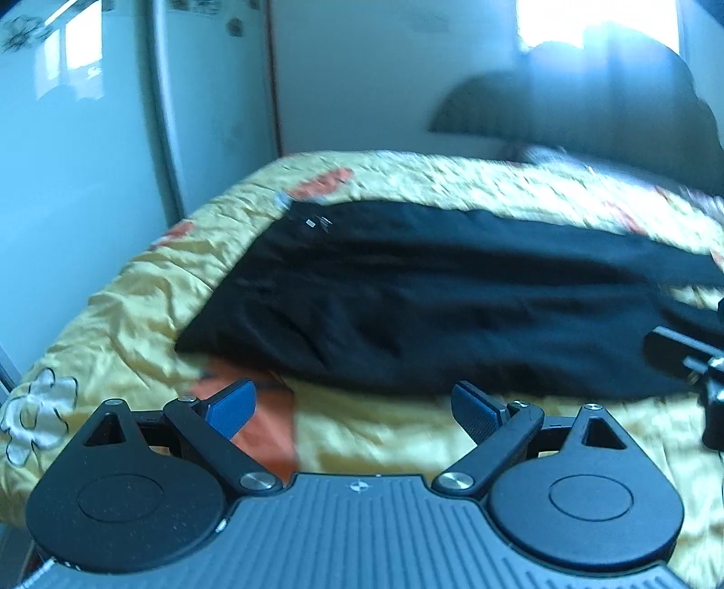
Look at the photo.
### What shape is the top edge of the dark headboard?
curved, with rounded humps

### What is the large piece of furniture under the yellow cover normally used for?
sleeping or resting

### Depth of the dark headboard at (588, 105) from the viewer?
Approximately 109.2 centimetres.

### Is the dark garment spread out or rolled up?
spread out

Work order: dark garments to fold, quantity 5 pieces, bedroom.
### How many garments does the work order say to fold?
5 pieces

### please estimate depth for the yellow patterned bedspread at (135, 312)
26.8 centimetres or so.

